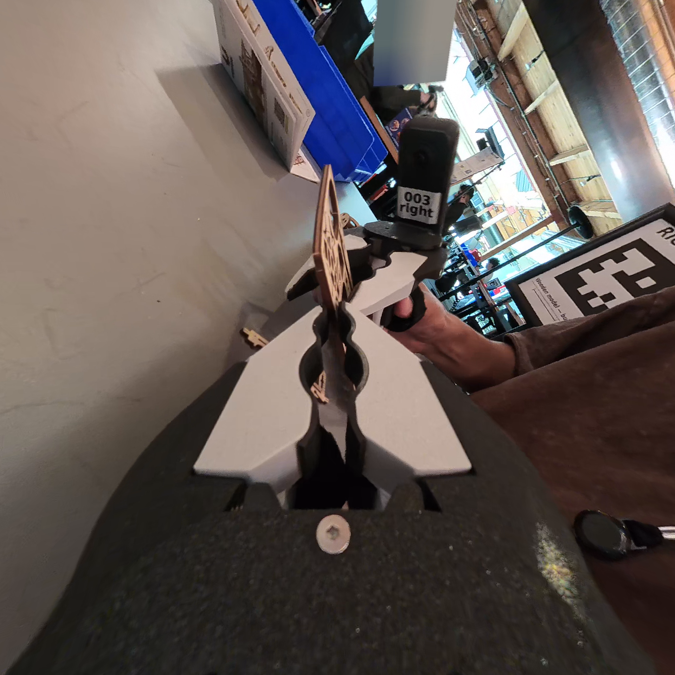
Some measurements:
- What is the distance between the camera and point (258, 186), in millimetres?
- around 291 millimetres
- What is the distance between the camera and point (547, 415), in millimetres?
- around 303 millimetres
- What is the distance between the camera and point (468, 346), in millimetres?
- around 377 millimetres
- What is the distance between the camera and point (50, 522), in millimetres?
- around 83 millimetres
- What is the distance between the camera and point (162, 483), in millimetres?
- around 61 millimetres
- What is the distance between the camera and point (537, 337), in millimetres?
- around 408 millimetres
